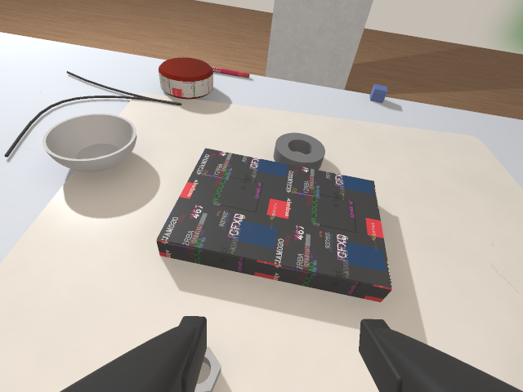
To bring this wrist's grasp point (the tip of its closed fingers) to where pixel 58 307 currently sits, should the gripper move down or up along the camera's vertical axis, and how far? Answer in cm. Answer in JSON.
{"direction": "down", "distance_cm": 2.8}

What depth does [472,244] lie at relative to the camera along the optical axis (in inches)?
12.22

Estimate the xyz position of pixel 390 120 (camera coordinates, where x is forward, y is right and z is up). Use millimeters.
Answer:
(490, 218, 127)

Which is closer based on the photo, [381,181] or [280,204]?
[280,204]

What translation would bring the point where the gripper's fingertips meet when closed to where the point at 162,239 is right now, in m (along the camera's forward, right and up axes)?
(0.125, -0.091, 0.019)

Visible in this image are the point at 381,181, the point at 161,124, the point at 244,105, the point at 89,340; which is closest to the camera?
the point at 89,340

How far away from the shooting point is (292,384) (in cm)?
19.9

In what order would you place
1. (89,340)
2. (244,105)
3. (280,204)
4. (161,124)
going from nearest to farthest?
(89,340) < (280,204) < (161,124) < (244,105)

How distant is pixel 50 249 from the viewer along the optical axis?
0.250 metres

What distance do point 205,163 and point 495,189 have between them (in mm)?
377

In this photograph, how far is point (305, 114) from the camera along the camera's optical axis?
46.7 cm

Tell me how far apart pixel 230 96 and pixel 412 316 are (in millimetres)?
401

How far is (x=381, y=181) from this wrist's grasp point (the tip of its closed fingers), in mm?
300

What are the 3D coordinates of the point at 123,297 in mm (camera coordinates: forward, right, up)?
(228, -108, -79)

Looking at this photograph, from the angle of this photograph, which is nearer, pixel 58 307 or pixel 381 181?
pixel 58 307

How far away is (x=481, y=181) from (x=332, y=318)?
312mm

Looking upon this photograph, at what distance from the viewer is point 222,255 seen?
0.791 ft

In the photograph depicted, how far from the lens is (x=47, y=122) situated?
379mm

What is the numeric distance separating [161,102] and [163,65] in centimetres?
6.2

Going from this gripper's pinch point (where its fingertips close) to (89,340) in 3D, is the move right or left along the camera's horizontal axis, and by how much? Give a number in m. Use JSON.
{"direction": "left", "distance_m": 0.129}

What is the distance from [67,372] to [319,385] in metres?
0.167

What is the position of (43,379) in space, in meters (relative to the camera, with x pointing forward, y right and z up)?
(0.185, -0.139, -0.117)

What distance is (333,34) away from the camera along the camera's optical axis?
2113 mm

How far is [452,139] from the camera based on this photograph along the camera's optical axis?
464 mm

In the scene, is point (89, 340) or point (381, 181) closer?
point (89, 340)

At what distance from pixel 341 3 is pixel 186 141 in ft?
6.960

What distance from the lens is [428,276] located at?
0.900 ft
